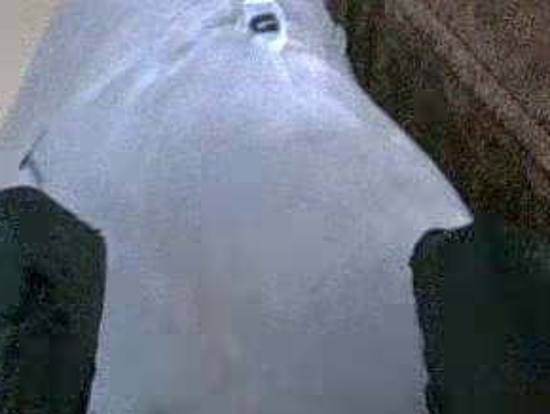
- Now determine: pixel <348, 168> or pixel <224, 33>, which is farther from the camera?
- pixel <224, 33>
- How much distance separates the camera from pixel <38, 202>? Use cm. A rough figure will do.
- ~9cm
- How much depth separates pixel <238, 190> from pixel <57, 154>? Use cm. A rough figure will do.
- ~4cm
- What's the depth to pixel <31, 147>? Use cm. A rough figure will do.
- ~22cm
- How far is pixel <88, 384> from where the picture was taken? Use cm. A rough figure will do.
- ~8cm
- Distance between pixel <238, 190> and pixel <38, 202> please
Use cm. A rough figure will do.
- ~8cm
